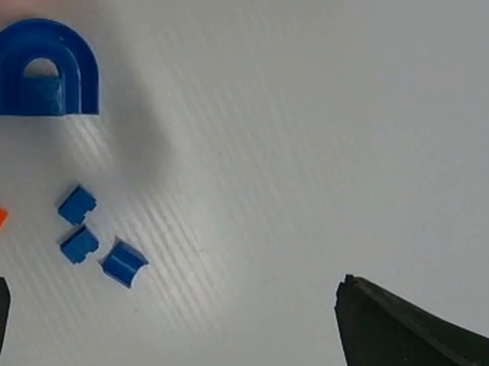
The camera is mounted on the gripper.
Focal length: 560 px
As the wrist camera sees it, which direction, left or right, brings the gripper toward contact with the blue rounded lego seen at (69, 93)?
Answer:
Left
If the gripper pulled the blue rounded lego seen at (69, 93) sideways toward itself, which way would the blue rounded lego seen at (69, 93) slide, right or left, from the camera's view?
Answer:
Right
